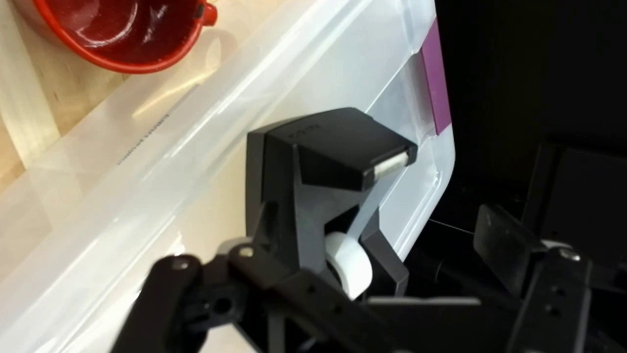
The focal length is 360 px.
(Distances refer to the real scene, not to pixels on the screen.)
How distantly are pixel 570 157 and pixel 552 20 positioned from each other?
19.9 cm

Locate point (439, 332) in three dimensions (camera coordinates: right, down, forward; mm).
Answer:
(30, 37, 85)

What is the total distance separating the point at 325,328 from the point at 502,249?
94 mm

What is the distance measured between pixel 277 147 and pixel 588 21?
0.539 meters

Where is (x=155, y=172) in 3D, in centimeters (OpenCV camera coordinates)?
(-6.4, -0.2, 14.4)

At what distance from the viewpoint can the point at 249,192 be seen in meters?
0.176

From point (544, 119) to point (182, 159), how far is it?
585 mm

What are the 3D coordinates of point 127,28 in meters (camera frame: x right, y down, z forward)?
(-0.136, -0.108, 0.262)

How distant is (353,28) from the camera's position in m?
0.210

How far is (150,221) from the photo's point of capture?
0.484 ft

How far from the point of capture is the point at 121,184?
14.3 centimetres

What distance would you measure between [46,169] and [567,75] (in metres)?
0.628

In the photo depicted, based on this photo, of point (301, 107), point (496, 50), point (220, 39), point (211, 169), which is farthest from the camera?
point (496, 50)

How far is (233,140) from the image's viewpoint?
0.167 meters

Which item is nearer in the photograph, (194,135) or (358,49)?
(194,135)

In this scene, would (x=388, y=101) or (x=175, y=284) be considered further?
(x=388, y=101)

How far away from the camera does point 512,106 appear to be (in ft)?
1.913

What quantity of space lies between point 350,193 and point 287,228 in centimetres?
3.5

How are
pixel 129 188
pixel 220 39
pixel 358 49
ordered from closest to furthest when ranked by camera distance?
pixel 129 188 → pixel 358 49 → pixel 220 39

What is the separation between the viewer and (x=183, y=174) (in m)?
0.152

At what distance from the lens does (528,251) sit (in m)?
0.125

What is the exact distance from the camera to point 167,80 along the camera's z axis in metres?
0.292
